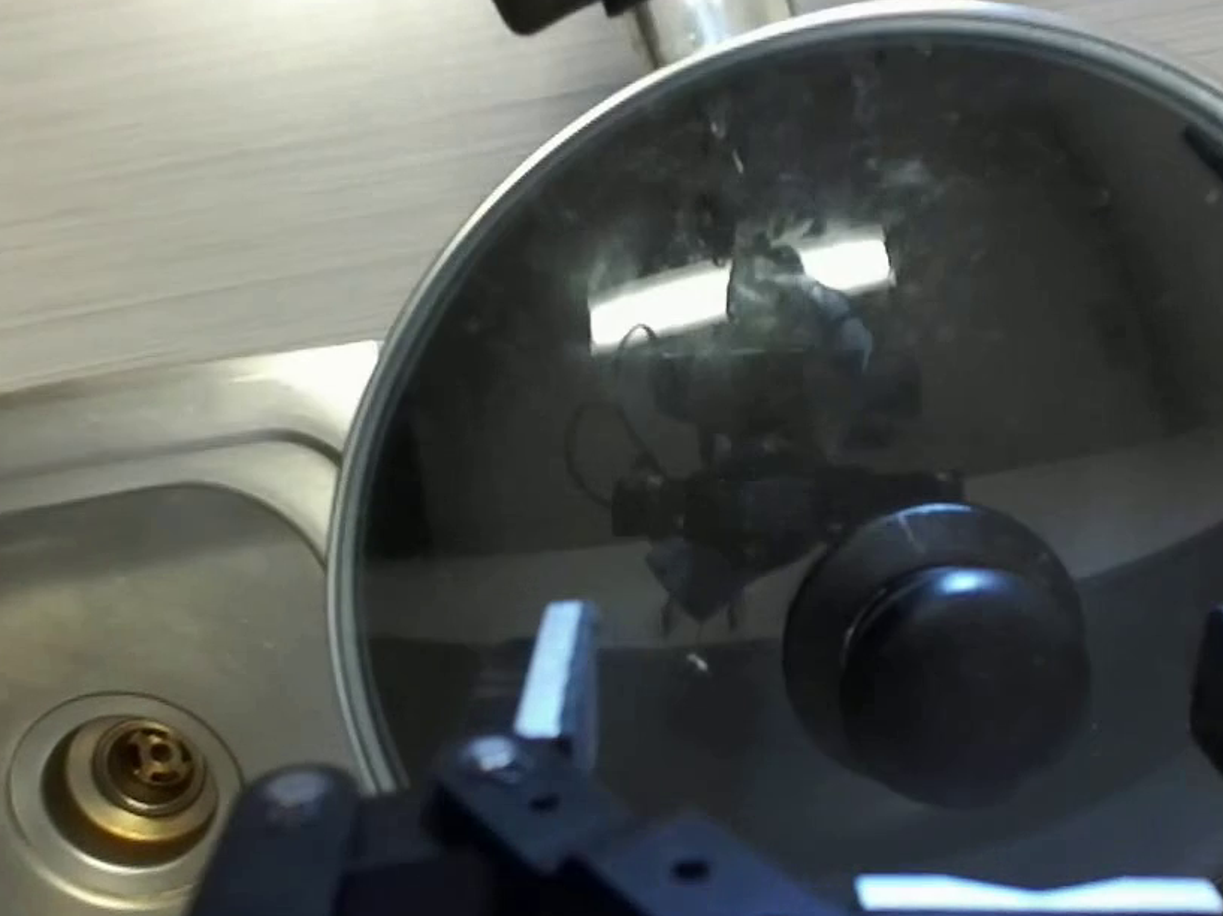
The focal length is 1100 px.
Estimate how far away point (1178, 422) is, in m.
0.235
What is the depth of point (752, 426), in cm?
22.3
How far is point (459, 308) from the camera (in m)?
0.215
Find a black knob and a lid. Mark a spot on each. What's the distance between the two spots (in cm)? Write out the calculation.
Black knob: at (932, 638), depth ≈ 19.1 cm
Lid: at (918, 265), depth ≈ 21.8 cm
Difference in the image plane ≈ 7.2 cm
Depth difference = 21.8 − 19.1 = 2.7 cm
Straight-line distance = √(difference in the image plane² + depth difference²) = √(7.2² + 2.7²) = 7.7 cm
